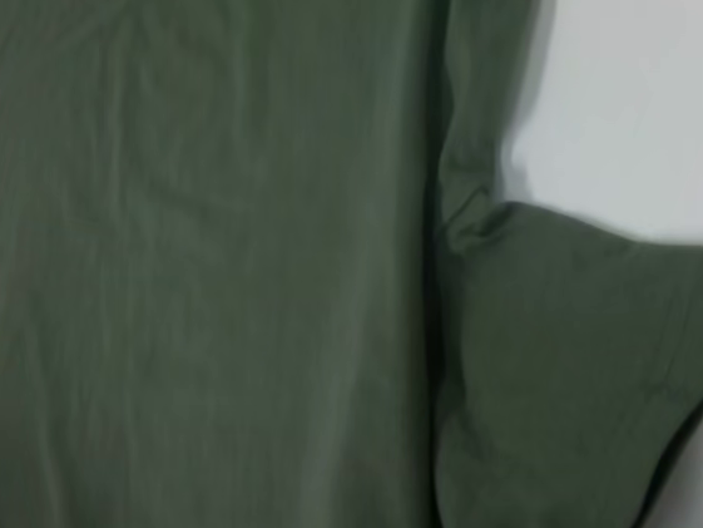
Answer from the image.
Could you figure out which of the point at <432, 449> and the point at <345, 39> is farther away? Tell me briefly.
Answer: I'd go with the point at <345, 39>.
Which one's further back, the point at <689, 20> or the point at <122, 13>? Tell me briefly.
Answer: The point at <122, 13>, I'd say.
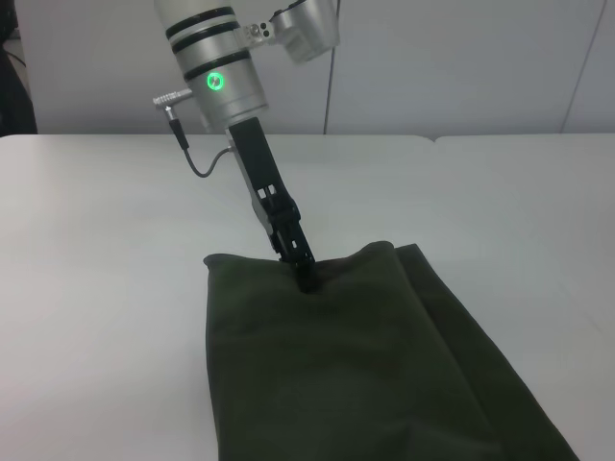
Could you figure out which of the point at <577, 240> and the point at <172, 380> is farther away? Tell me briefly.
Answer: I'd go with the point at <577, 240>.
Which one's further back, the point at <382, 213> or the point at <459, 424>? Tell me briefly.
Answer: The point at <382, 213>, I'd say.
